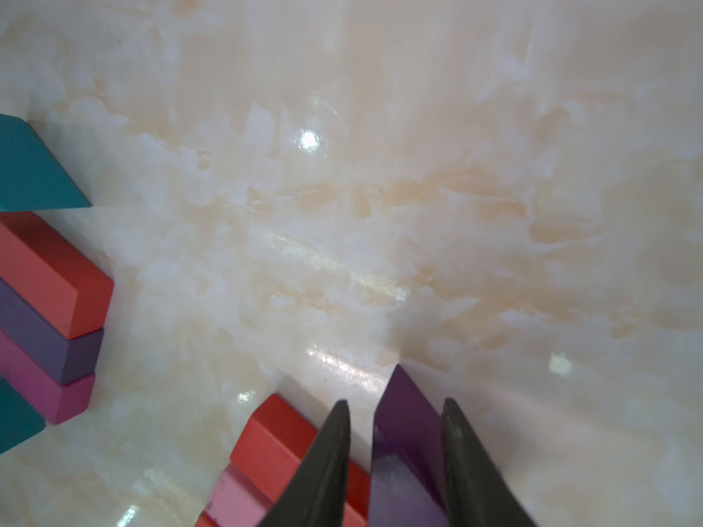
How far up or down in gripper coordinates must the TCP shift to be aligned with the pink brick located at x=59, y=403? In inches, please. Down by 1.9in.
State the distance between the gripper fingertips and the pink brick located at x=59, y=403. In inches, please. 7.5in.
